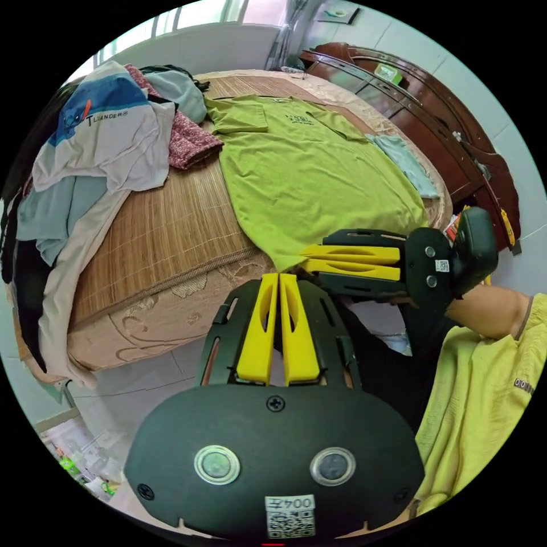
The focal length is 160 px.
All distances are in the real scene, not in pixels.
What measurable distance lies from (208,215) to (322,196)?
30.0cm

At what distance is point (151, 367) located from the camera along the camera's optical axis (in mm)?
726

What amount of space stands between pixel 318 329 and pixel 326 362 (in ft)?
0.061

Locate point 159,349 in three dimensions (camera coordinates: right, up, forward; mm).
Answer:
(-314, -188, 338)

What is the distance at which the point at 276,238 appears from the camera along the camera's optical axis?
336 millimetres

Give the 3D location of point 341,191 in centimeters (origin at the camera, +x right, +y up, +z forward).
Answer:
(19.3, 26.1, 41.7)

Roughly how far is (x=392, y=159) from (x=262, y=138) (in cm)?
67.5

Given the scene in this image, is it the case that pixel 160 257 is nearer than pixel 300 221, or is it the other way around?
pixel 160 257

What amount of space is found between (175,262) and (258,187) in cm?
26.0

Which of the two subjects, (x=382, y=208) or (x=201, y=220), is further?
(x=382, y=208)

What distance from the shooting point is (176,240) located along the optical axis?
0.297 metres

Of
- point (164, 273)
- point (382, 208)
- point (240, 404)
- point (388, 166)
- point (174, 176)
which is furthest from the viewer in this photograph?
point (388, 166)

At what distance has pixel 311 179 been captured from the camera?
40.7 centimetres

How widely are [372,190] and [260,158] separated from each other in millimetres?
389

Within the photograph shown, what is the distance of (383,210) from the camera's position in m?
0.435

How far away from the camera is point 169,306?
0.913 ft

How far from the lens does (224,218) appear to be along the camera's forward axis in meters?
0.327

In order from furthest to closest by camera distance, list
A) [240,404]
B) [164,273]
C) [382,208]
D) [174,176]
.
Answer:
[382,208], [174,176], [164,273], [240,404]

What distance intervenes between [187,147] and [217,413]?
0.542 meters

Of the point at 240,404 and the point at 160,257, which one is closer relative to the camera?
the point at 240,404

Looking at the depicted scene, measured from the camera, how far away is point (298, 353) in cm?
6.9

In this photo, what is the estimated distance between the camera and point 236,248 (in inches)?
12.28

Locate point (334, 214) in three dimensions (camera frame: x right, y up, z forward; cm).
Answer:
(15.4, 17.1, 38.8)
